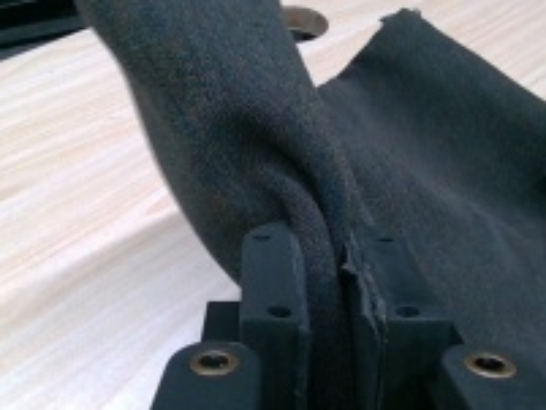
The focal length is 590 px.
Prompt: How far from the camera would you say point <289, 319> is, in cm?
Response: 7.8 cm

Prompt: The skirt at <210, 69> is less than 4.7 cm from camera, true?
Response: no

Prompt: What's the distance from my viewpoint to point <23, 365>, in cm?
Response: 21.2 cm

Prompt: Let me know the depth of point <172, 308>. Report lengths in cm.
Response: 23.1 cm

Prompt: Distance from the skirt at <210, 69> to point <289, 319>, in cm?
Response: 5.2 cm

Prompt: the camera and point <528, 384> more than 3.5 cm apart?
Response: yes

